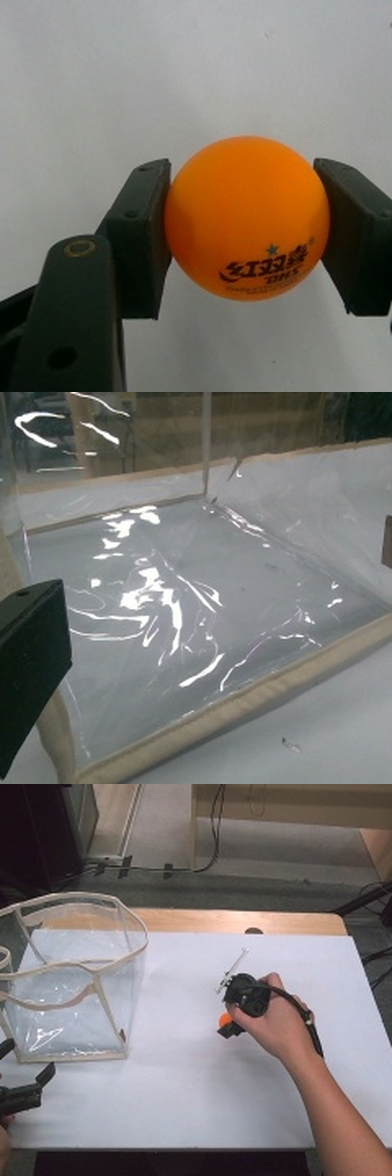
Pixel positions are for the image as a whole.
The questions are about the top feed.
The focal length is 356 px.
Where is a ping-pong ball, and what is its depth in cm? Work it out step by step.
Location: (247, 218)
Opposite edges: (165, 219), (329, 219)
Apparent size = 329 − 165 = 164 px
True size ≈ 4.1 cm
Distance = focal length × true size / apparent size = 356 × 4.1 / 164 = 8.9 cm
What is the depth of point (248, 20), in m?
0.148
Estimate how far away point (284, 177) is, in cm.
8.6
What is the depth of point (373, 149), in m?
0.145
